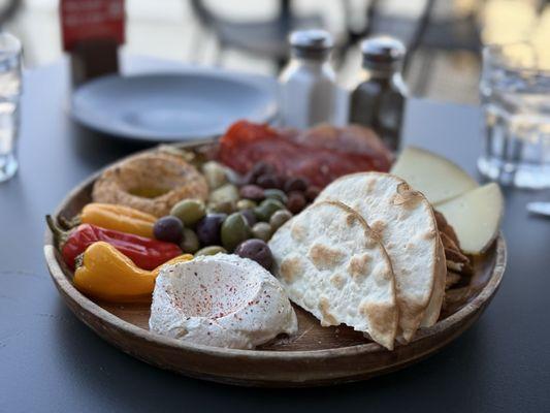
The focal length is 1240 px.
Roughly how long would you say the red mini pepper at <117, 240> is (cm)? 9.1
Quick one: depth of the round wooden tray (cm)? 75.5
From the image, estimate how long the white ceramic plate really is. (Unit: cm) 20.4
